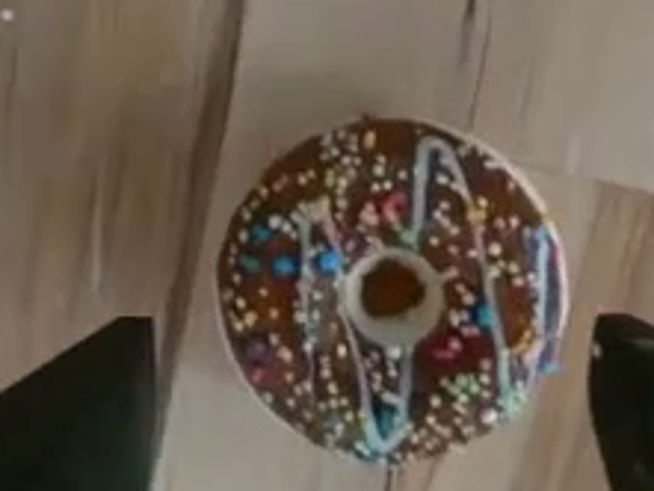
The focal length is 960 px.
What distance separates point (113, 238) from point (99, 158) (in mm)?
13

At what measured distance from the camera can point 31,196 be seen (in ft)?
0.488

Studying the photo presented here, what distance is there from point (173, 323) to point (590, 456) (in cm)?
6.9

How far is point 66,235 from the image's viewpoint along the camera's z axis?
0.492 ft

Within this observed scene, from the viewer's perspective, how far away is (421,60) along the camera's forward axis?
0.468 feet

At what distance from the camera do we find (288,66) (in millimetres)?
143

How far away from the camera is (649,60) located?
14.1 centimetres

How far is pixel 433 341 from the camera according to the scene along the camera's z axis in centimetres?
12.9

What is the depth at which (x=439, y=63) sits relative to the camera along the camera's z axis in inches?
5.61

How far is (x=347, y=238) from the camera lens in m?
0.126

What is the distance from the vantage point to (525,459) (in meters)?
0.156

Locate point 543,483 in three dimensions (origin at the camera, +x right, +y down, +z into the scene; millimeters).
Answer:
(34, 38, 157)

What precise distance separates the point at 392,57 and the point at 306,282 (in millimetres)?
38

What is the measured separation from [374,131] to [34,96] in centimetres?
5.5

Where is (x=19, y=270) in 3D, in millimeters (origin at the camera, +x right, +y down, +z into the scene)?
(-49, 4, 152)

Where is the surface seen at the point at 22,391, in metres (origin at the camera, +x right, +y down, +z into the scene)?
(-0.026, 0.013, 0.083)
